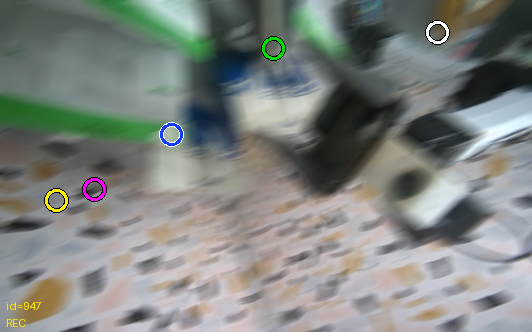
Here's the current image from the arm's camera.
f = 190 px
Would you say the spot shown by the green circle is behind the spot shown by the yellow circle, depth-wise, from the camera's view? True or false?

false

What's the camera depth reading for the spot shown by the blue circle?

0.274 meters

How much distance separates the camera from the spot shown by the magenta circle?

0.474 meters

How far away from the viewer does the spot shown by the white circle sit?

0.717 meters

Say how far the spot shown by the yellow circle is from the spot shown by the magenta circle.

0.077 meters

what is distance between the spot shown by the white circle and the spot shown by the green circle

1.011 meters

